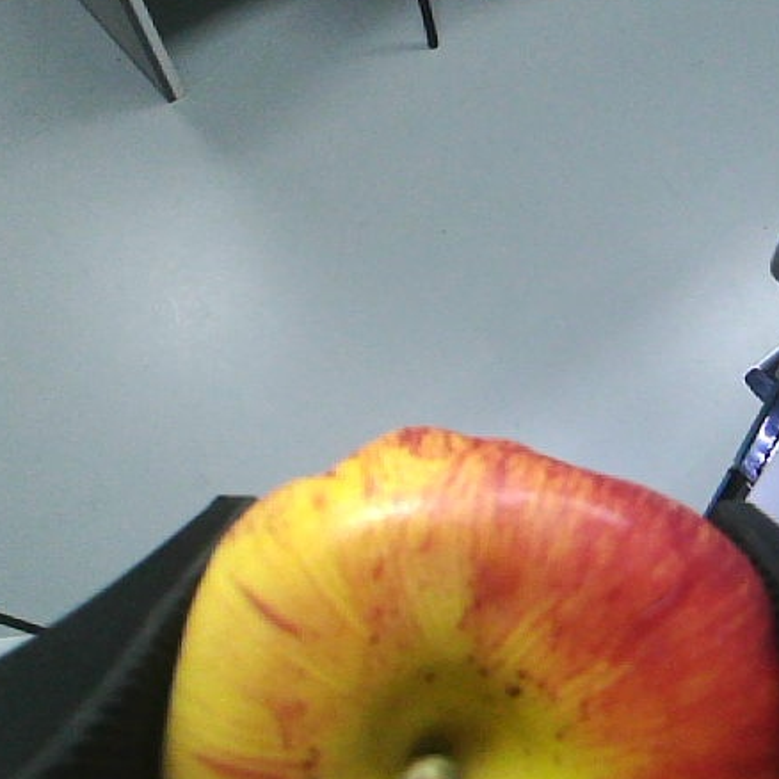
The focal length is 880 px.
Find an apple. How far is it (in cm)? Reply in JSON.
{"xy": [449, 616], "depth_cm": 8.4}
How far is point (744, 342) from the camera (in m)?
1.31
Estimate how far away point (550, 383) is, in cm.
128.6
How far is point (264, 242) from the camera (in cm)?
142.5
